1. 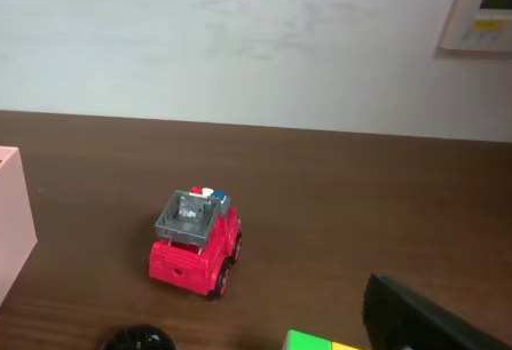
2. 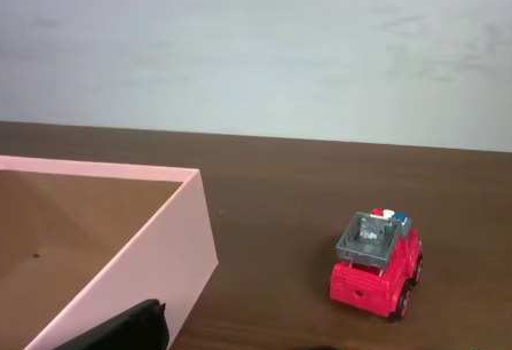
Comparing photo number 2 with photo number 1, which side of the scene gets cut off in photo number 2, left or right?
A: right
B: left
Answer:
A
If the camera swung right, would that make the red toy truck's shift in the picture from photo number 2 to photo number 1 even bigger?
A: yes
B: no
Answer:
A
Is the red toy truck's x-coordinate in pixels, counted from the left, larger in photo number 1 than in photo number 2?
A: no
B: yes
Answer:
A
